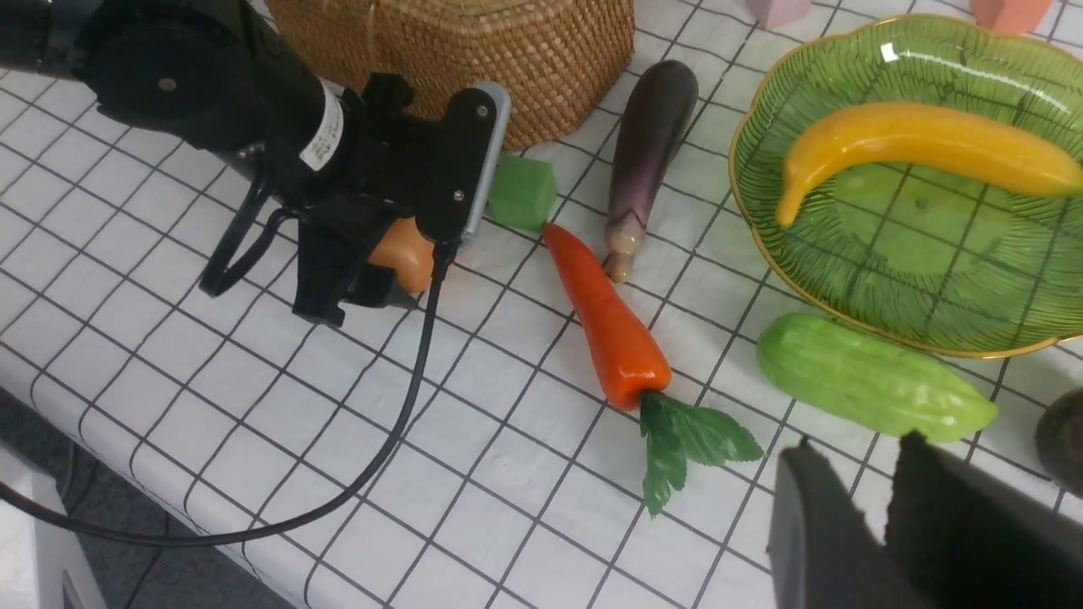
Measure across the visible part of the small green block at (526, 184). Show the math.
True span ≈ 4.6 cm
Edges: (514, 227), (533, 160)
Span in pixels = sqrt((533 - 514)^2 + (227 - 160)^2) = 70 px
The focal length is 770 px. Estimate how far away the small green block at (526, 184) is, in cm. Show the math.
Depth = focal length * true span / span in pixels = 770 * 4.6 / 70 = 50.6 cm
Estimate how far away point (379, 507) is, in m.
0.449
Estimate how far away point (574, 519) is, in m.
0.434
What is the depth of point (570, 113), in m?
0.538
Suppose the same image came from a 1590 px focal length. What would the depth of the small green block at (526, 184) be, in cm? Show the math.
Depth = focal length * true span / span in pixels = 1590 * 4.6 / 70 = 104.5 cm
